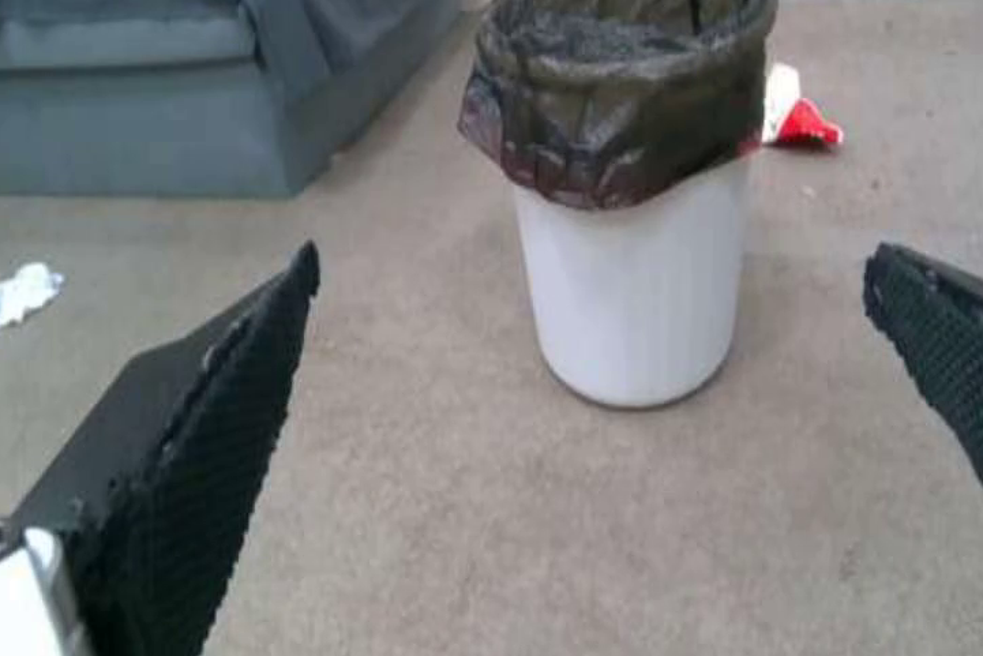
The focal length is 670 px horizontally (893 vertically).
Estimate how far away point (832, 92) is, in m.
1.054
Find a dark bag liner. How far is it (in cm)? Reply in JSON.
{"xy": [616, 81], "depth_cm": 46.1}
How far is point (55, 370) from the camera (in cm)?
73.9
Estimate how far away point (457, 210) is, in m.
0.915
